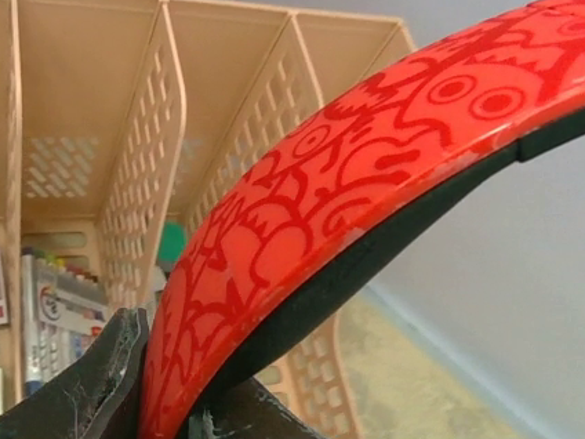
What's the depth to pixel column 451, row 100?
A: 7.5cm
B: 5.3cm
C: 10.7cm
Answer: A
How far off is pixel column 71, row 403 from whoever took this picture?
A: 8.3cm
B: 32.6cm
C: 16.4cm
Answer: A
Identify whichever of pixel column 519, row 89 and pixel column 381, row 46 lies farther from the camera.
A: pixel column 381, row 46
B: pixel column 519, row 89
Answer: A
What's the distance to pixel column 84, row 253 from the camera position?
A: 27.6cm
B: 51.0cm
Answer: B
Is pixel column 108, row 409 at less than 4cm from the camera?
A: No
B: Yes
Answer: A
